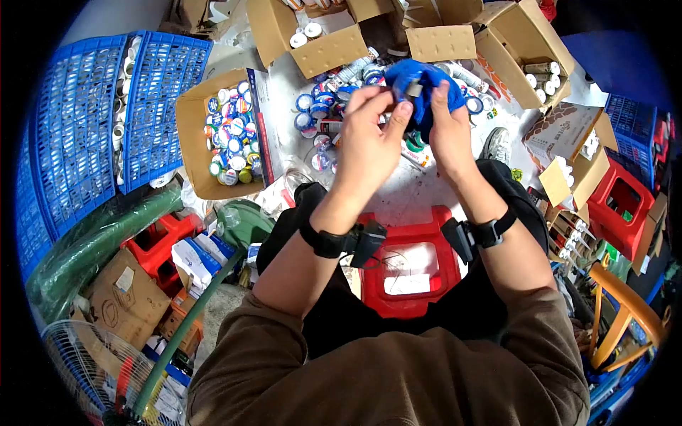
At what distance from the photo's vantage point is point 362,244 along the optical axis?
0.904 feet

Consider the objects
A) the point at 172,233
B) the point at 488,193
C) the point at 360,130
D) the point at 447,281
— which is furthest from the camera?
the point at 172,233

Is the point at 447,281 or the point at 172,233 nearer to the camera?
the point at 447,281

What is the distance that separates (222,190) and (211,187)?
0.057 m

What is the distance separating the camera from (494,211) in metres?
0.245

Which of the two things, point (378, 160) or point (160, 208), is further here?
point (160, 208)

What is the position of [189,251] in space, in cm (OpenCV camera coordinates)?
(-77.4, 19.9, 81.7)

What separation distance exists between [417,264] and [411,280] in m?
0.100

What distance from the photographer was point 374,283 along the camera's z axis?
2.014 feet

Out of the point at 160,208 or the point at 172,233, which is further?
the point at 172,233

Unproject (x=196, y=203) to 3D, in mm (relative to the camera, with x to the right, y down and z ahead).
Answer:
(-804, -36, 917)

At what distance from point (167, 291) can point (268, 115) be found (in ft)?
4.771

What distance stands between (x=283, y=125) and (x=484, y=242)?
0.780m

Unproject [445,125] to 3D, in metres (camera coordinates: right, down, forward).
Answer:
(0.105, -0.096, 0.220)

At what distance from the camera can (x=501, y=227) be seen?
0.243m

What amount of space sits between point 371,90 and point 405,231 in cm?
72.9

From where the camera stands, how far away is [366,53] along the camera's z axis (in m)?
0.487

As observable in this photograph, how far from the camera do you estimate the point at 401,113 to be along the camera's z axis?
0.760 feet

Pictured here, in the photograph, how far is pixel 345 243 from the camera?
0.908ft

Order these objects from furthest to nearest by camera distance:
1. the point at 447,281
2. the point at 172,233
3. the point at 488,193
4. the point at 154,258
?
the point at 172,233 → the point at 154,258 → the point at 447,281 → the point at 488,193

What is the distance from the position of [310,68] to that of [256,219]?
70.2cm

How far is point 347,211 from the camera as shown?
0.247m

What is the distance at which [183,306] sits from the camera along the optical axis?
90.8 cm
